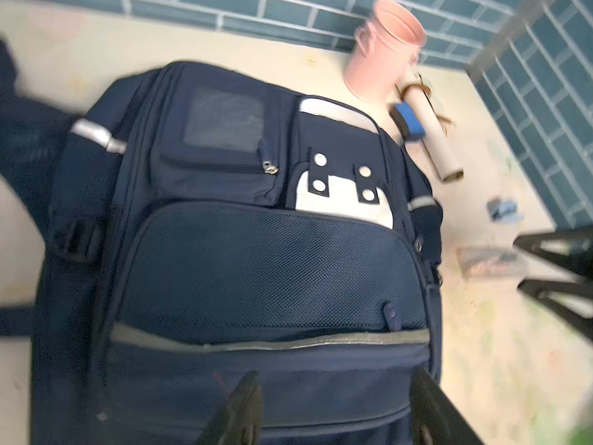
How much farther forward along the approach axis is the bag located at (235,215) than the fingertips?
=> 15.0cm forward.
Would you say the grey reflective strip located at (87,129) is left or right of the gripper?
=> Going by the photo, left.
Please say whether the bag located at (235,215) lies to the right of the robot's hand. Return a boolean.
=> False
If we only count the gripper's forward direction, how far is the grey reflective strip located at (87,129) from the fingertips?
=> Roughly 19.4cm.
